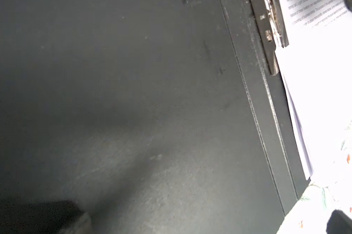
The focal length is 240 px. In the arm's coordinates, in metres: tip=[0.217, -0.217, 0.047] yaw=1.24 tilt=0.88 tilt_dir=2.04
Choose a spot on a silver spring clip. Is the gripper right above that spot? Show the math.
Silver spring clip: pixel (263, 0)
Spot straight below the gripper: (164, 205)
Error right in the picture ≈ 0.075 m
Error up in the picture ≈ 0.120 m
Picture right, in the arm's axes = (cos(yaw), sin(yaw)) = (cos(1.24), sin(1.24)) = (0.325, 0.946)
Picture up, in the arm's axes = (-sin(yaw), cos(yaw)) = (-0.946, 0.325)
Move = error right × picture right + error up × picture up = 0.075 × (0.325, 0.946) + 0.120 × (-0.946, 0.325) = (-0.089, 0.110) m
Target = tip + move = (0.217, -0.217) + (-0.089, 0.110) = (0.128, -0.107) m
Distance to move = √((-0.089)² + 0.110²) = 0.141 m
Lined up (within 0.02 m)? 0.141 ≥ 0.02, so no
